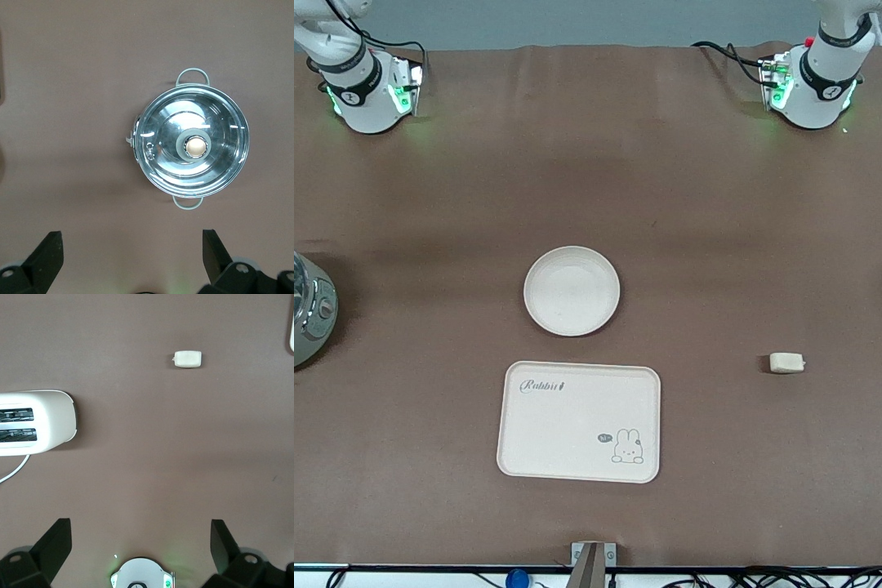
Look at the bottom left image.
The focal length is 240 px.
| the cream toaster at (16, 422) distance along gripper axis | 33.1cm. |
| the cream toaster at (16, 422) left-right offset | 27.7cm left. |
